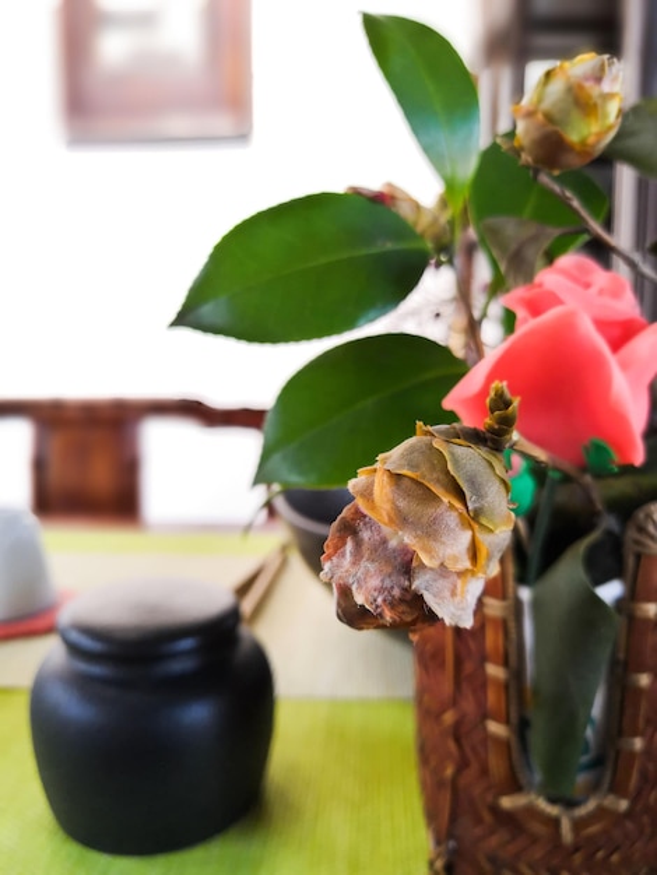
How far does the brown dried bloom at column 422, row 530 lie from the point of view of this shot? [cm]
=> About 27.5 centimetres.
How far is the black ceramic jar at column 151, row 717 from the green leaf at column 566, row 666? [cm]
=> About 14.8 centimetres.
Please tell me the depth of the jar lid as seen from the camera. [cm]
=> About 46.6 centimetres.
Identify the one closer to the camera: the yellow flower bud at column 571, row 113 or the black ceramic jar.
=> The yellow flower bud.
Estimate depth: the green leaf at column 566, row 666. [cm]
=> About 37.5 centimetres.
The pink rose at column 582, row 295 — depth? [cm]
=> About 34.8 centimetres.
